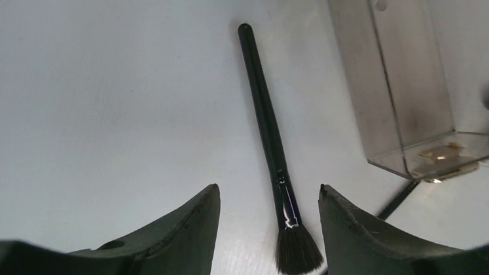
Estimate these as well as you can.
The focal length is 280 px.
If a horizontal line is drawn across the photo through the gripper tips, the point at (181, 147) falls above it.
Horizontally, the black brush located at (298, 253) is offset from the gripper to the right.
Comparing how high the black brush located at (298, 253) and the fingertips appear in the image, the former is lower.
